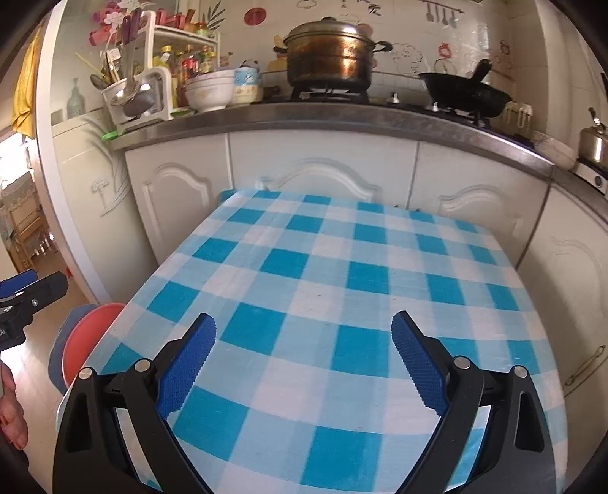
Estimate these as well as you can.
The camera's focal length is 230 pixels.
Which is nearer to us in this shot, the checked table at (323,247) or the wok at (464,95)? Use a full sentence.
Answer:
Of the two, the checked table at (323,247) and the wok at (464,95), the one nearest the camera is the checked table.
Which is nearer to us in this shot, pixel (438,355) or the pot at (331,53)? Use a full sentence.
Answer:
Of the two, pixel (438,355) and the pot at (331,53), the one nearest the camera is pixel (438,355).
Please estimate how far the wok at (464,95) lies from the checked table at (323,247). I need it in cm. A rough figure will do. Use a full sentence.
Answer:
The checked table at (323,247) lies at a distance from the wok at (464,95) of about 58 cm.
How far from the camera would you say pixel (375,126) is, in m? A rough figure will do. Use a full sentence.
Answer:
The estimated depth of pixel (375,126) from the camera is 0.38 m.
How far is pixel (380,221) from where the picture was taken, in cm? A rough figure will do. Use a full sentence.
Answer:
Seen from the camera, pixel (380,221) lies at a depth of 42 cm.
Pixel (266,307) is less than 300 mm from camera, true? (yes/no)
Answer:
Yes
